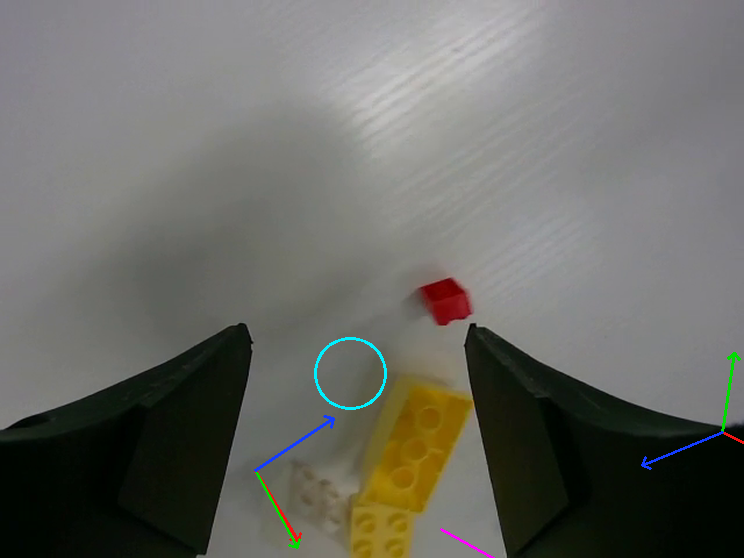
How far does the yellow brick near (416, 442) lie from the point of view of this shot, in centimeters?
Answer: roughly 19.9 centimetres
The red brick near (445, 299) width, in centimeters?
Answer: roughly 1.6 centimetres
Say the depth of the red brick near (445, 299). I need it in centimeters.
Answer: roughly 18.2 centimetres
